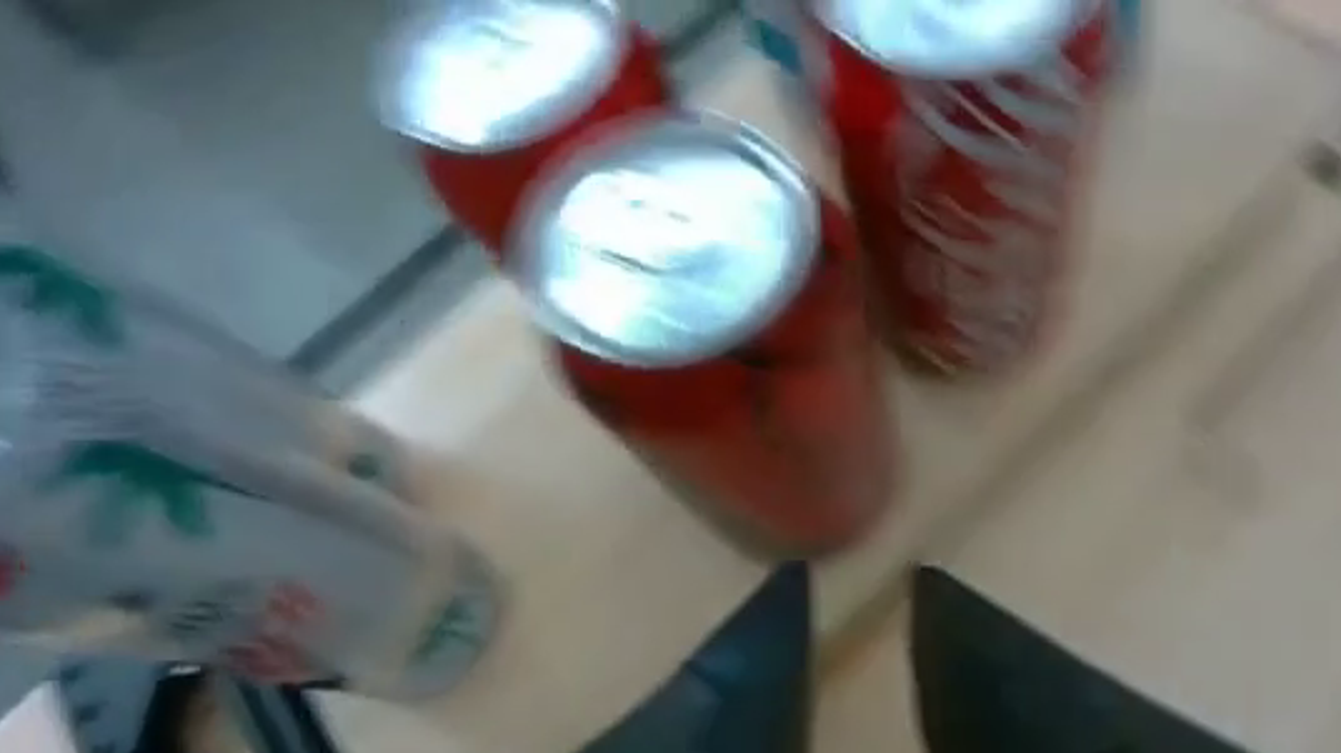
Quick check: width of the canned beverage at pixel x=684, y=271? (in mm) Best guess: 59 millimeters.
Given the canned beverage at pixel x=684, y=271 and the red can at pixel x=511, y=73, return the one farther from the camera. The red can lies farther out.
